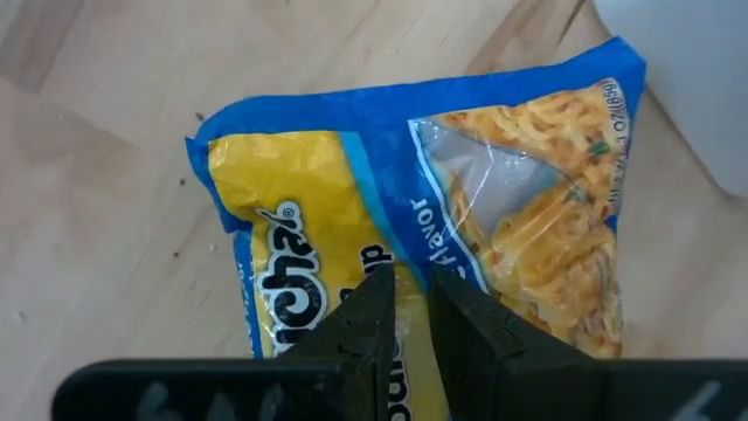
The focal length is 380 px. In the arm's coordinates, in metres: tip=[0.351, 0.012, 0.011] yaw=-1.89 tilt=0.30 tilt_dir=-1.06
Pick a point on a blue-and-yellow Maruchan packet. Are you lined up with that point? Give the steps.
Blue-and-yellow Maruchan packet: pixel (514, 235)
Going straight down, the gripper lands at: (412, 280)
Offset right in the image ≈ 0.022 m
Offset up in the image ≈ 0.014 m
Image right, in the arm's axes = (cos(yaw), sin(yaw)) = (cos(-1.89), sin(-1.89)) = (-0.314, -0.949)
Image up, in the arm's axes = (-sin(yaw), cos(yaw)) = (0.949, -0.314)
Move = offset right × image right + offset up × image up = 0.022 × (-0.314, -0.949) + 0.014 × (0.949, -0.314) = (0.006, -0.025) m
Target = tip + move = (0.351, 0.012) + (0.006, -0.025) = (0.357, -0.013) m
Length of the move = √(0.006² + (-0.025)²) = 0.026 m
Lined up (within 0.02 m)? 0.026 ≥ 0.02, so no
